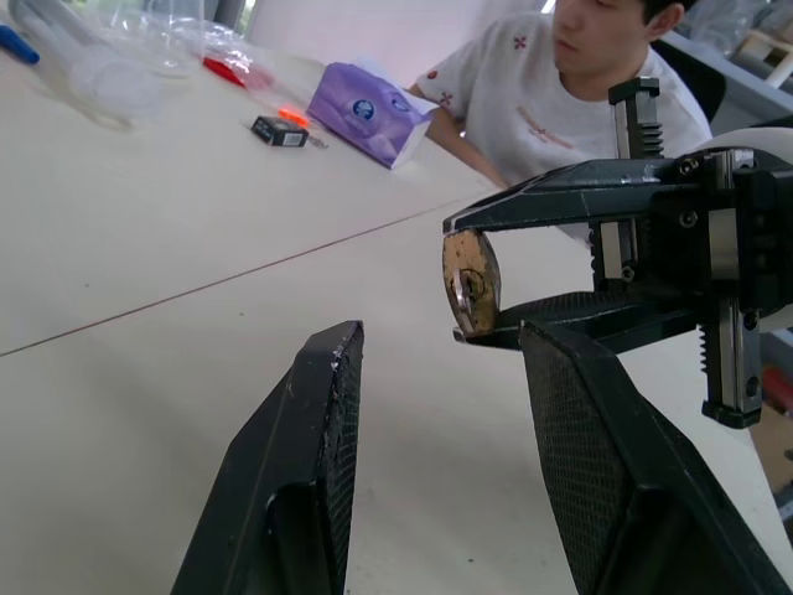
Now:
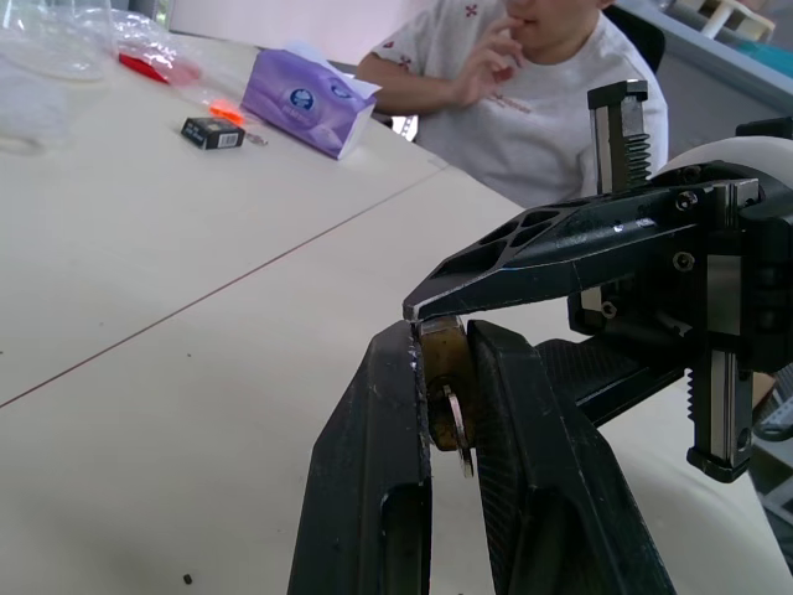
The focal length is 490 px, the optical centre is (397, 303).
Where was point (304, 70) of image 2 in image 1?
[368, 83]
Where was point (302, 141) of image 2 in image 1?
[360, 149]
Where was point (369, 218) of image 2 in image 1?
[416, 223]
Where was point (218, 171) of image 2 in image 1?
[281, 165]
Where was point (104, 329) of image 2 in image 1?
[172, 281]
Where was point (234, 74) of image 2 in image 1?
[303, 84]
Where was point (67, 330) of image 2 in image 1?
[141, 277]
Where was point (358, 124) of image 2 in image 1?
[413, 138]
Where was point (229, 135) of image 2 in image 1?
[294, 135]
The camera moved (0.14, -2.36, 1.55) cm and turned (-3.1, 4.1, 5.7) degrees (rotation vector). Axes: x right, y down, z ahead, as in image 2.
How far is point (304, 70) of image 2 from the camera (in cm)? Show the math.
Match in image 1: (368, 83)
Lens distortion: small
With the camera's turn undone = (368, 83) rotated by (3.1, -4.1, -5.7) degrees = (308, 54)
Shift in y = 54 - 70 = -16 px
Pixels from centre = 54 - 303 = -249 px
Depth = (focal length * move down - pixels from centre * move ahead) / shift = (490 * (-2.36) - (-249) * 1.55) / (-16) = (-1156.4 - (-385.95)) / (-16) = -770.45 / (-16) = 48.2 cm
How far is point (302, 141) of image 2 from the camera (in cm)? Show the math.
Match in image 1: (360, 149)
Lens distortion: small
With the camera's turn undone = (360, 149) rotated by (3.1, -4.1, -5.7) degrees = (307, 124)
Shift in y = 124 - 141 = -17 px
Pixels from centre = 124 - 303 = -179 px
Depth = (focal length * move down - pixels from centre * move ahead) / shift = (490 * (-2.36) - (-179) * 1.55) / (-17) = (-1156.4 - (-277.45)) / (-17) = -878.95 / (-17) = 51.7 cm
